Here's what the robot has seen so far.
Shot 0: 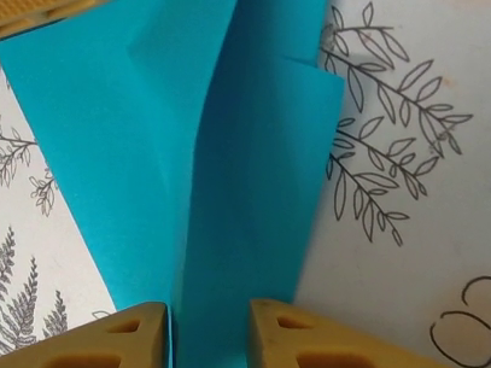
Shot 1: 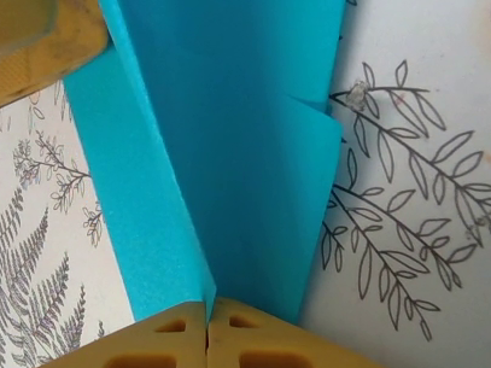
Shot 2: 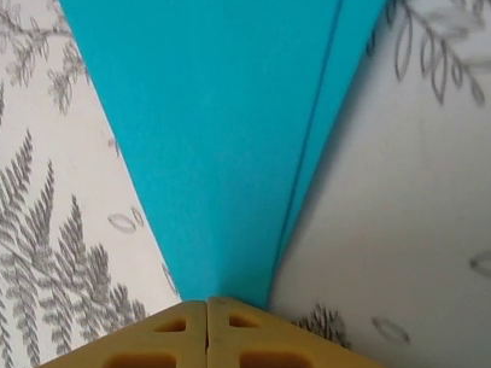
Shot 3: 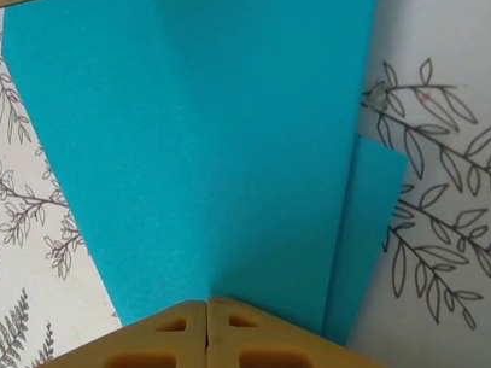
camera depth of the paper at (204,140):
88 mm
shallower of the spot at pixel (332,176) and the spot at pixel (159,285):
the spot at pixel (332,176)
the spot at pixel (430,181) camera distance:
73 mm
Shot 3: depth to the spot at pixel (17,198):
126 mm
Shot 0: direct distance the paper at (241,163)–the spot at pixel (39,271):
80 mm
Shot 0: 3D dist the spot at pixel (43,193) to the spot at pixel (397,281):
93 mm
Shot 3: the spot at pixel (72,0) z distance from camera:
98 mm
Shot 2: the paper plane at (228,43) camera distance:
80 mm
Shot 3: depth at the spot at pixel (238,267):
90 mm
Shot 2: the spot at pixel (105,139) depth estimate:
109 mm
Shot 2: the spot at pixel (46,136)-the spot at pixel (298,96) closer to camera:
the spot at pixel (298,96)
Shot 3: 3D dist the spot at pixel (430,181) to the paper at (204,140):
39 mm
